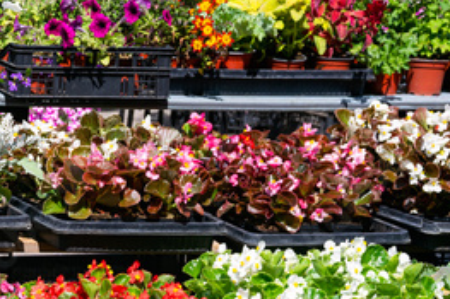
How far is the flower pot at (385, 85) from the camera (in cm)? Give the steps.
Edge pixels: (372, 83), (399, 83)
True span: about 13.8 cm
Span in pixels = 399 - 372 = 27 px
Focal length: about 1170 px
Depth = focal length * true span / span in pixels = 1170 * 13.8 / 27 = 598.0 cm
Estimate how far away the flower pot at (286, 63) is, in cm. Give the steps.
Edge pixels: (270, 64), (305, 64)
True span: about 17.3 cm
Span in pixels = 305 - 270 = 35 px
Depth = focal length * true span / span in pixels = 1170 * 17.3 / 35 = 578.3 cm
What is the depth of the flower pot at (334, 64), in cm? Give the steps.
Edge pixels: (315, 63), (352, 64)
True span: about 18.7 cm
Span in pixels = sqrt((352 - 315)^2 + (64 - 63)^2) = 37 px
Depth = focal length * true span / span in pixels = 1170 * 18.7 / 37 = 591.3 cm
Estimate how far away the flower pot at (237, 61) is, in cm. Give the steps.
Edge pixels: (223, 60), (250, 61)
True span: about 13.5 cm
Span in pixels = sqrt((250 - 223)^2 + (61 - 60)^2) = 27 px
Depth = focal length * true span / span in pixels = 1170 * 13.5 / 27 = 585.0 cm
